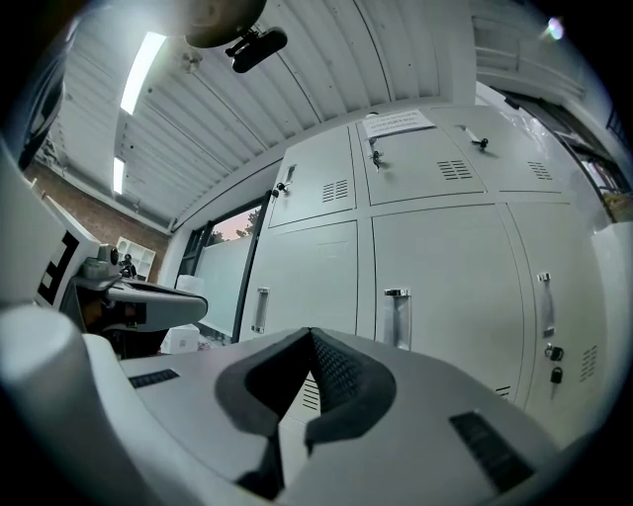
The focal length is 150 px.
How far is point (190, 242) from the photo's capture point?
2871 mm

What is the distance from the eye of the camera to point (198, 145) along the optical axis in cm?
139.0

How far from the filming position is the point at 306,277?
0.309 m

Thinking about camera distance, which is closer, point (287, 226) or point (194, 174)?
point (287, 226)

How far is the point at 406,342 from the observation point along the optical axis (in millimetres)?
186

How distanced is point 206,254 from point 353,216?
2.797 meters

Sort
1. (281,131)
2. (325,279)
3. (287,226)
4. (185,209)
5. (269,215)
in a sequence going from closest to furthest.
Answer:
(325,279)
(287,226)
(269,215)
(281,131)
(185,209)

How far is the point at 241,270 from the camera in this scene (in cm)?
162.3

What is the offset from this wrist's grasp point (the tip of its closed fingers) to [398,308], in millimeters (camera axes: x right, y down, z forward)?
(139, 31, 104)

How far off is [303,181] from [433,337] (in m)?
0.491

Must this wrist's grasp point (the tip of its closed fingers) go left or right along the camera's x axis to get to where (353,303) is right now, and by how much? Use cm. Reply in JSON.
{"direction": "right", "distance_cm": 7.5}

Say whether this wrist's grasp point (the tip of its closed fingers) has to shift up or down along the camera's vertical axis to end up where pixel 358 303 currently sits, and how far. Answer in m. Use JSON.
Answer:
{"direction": "down", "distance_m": 0.030}

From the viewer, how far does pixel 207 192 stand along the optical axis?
2.236 metres

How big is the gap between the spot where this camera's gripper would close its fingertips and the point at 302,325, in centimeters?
18.6

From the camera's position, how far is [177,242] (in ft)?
8.719

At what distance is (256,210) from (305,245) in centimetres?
187.2

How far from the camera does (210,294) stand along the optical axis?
1.816 meters

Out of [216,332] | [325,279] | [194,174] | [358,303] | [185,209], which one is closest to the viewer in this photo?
[358,303]

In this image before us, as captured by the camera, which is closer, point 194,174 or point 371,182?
point 371,182

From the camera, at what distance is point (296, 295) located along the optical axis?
304mm

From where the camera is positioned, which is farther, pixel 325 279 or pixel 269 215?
pixel 269 215

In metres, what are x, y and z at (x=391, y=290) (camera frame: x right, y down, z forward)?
(0.126, 0.057, 0.226)

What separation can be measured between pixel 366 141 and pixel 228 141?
6.198 feet

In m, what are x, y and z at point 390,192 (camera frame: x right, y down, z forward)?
(0.163, -0.135, 0.288)

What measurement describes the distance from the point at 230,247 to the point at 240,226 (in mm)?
328

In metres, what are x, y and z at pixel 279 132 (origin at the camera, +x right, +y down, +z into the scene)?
(-0.385, -1.362, 1.375)

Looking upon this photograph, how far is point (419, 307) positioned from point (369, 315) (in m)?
0.080
